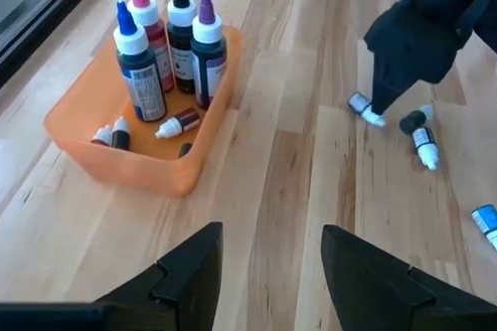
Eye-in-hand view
> In which direction and by how much should the end effector translate sideways to align with the orange tray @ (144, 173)?
Relative to the jaws, the side-to-side position of the orange tray is 9.9 centimeters to the left.
> Do you know how far the fingertips are from the blue bottle?
The blue bottle is located 27.0 centimeters from the end effector's fingertips.
> left/right distance from the fingertips to the white cap
With respect to the gripper tips, the lateral displacement of the white cap is 12.9 centimeters to the right.
> With 9 centimeters more along my pointing direction, would I still be short of the orange tray? (yes/no)
Yes.
